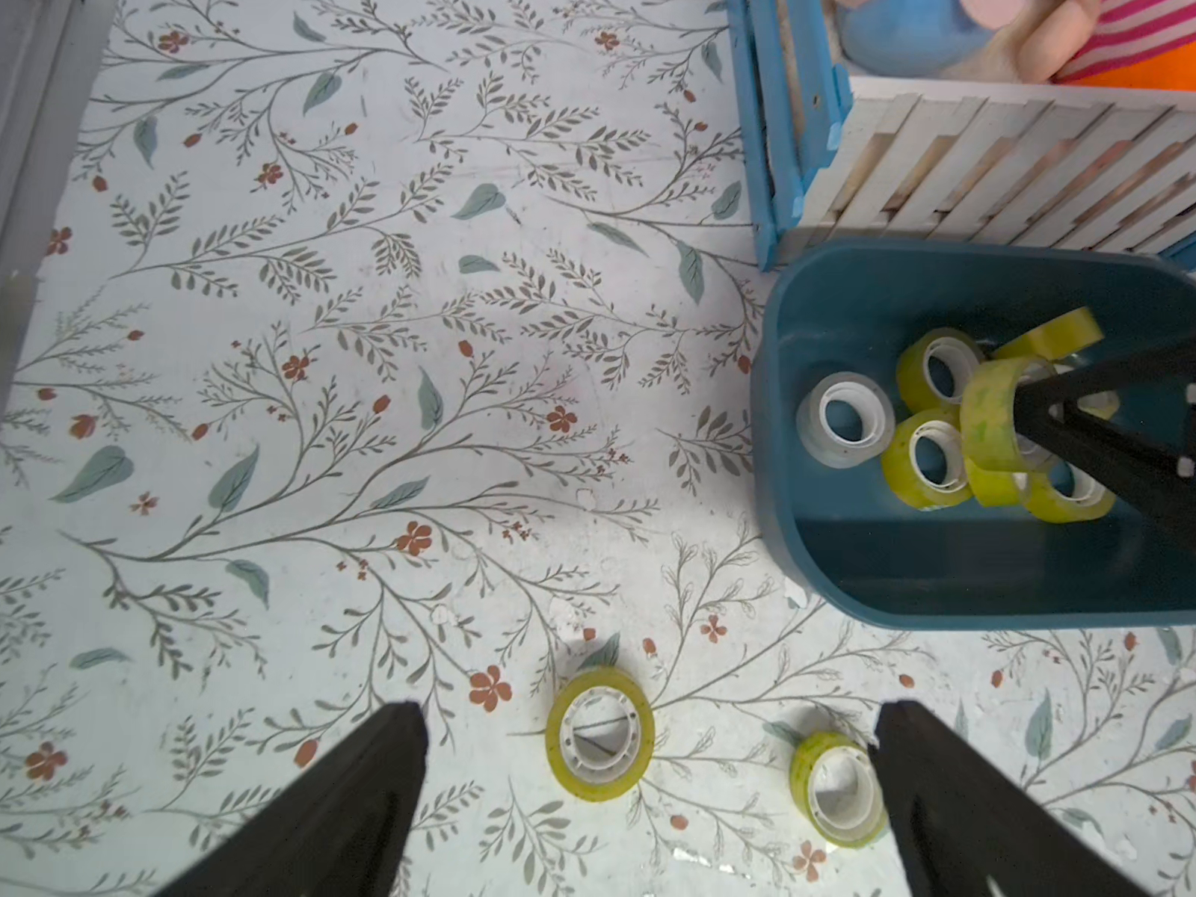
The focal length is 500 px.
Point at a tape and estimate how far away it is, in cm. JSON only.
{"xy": [602, 717], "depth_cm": 23.5}
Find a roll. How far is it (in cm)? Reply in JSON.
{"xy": [920, 493], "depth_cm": 26.2}
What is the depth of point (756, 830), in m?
0.23
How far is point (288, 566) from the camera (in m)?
0.24
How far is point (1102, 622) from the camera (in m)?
0.20
